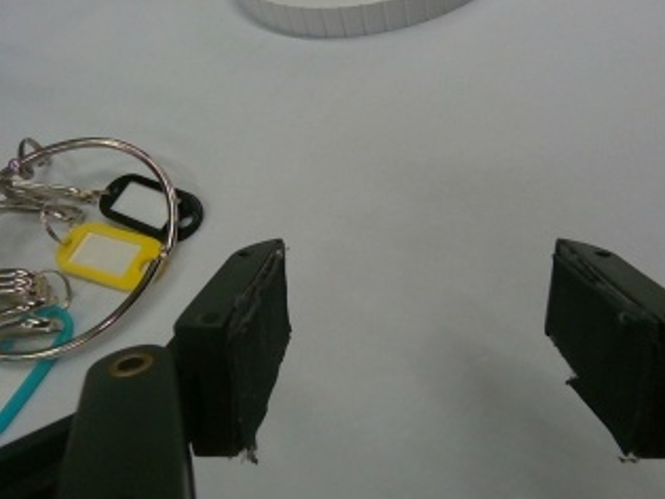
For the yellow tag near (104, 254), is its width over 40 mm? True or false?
False
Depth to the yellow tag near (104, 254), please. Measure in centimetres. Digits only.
17.4
